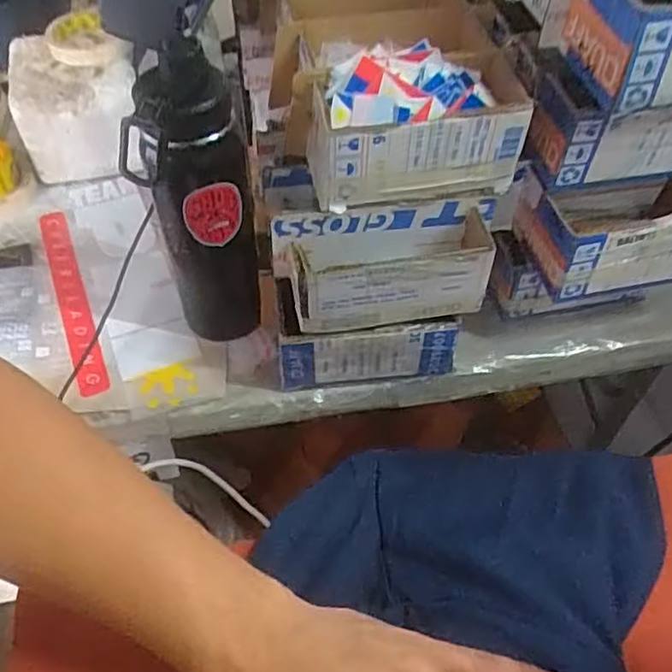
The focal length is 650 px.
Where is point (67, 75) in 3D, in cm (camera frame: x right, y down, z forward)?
(-29.6, -28.8, 72.2)

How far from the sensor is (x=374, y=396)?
2.008 feet

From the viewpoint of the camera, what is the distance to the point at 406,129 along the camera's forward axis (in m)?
0.452

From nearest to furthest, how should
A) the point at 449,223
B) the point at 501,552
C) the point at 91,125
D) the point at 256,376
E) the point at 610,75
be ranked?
the point at 501,552 → the point at 610,75 → the point at 449,223 → the point at 256,376 → the point at 91,125

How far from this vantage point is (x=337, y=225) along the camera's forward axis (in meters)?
0.522

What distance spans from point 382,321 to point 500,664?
282 millimetres

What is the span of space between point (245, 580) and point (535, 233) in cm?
37.0

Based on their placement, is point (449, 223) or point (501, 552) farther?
point (449, 223)

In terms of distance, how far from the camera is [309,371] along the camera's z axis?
56.9cm

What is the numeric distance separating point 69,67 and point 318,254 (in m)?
0.397

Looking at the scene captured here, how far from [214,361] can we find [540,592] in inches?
14.91

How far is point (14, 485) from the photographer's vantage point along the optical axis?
11.25 inches

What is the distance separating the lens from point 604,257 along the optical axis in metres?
0.530

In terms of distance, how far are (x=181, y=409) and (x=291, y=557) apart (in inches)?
9.80

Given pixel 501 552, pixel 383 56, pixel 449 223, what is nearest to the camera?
pixel 501 552

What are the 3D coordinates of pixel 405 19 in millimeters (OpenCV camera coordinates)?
(60, -273, 563)

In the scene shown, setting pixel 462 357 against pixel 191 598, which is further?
pixel 462 357

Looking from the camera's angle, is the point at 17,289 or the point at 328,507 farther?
the point at 17,289

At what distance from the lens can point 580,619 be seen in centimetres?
33.1

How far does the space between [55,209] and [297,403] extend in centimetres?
39.7

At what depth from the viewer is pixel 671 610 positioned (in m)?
0.352

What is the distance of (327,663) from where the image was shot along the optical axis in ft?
0.951

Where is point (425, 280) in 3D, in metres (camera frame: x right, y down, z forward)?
(0.069, -0.043, 0.505)
